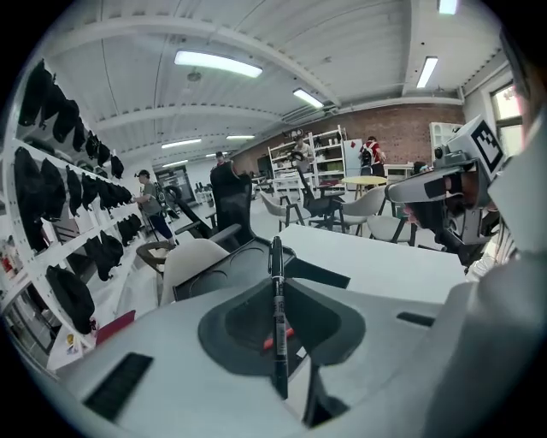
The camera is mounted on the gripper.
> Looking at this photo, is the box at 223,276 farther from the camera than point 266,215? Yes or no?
no
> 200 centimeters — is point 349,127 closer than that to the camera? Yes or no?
no
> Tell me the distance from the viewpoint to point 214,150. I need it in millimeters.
Close to 4801 millimeters.
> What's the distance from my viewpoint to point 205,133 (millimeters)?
Approximately 3547 millimeters.
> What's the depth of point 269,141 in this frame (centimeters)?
I'd say 479.0 centimeters.
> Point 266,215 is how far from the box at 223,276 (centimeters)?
That's roughly 289.8 centimeters.
